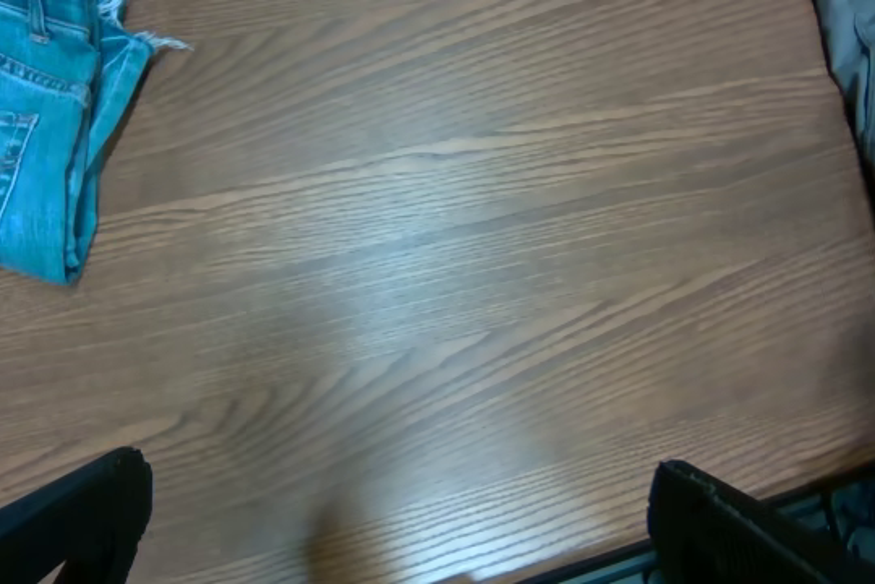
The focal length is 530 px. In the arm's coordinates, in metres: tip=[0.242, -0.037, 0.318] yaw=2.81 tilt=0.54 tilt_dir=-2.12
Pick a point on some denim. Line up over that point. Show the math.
Denim: pixel (15, 72)
Going straight down, the gripper lands at: (347, 362)
Error right in the picture ≈ -0.234 m
Error up in the picture ≈ 0.201 m
Picture right, in the arm's axes = (cos(yaw), sin(yaw)) = (cos(2.81), sin(2.81)) = (-0.946, 0.326)
Picture up, in the arm's axes = (-sin(yaw), cos(yaw)) = (-0.326, -0.946)
Move = error right * picture right + error up * picture up = -0.234 * (-0.946, 0.326) + 0.201 * (-0.326, -0.946) = (0.156, -0.266) m
New position = tip + move = (0.242, -0.037) + (0.156, -0.266) = (0.398, -0.303) m
Distance to move = sqrt(0.156^2 + (-0.266)^2) = 0.308 m
Lined up before moving (within 0.02 m)? 0.308 >= 0.02, so no
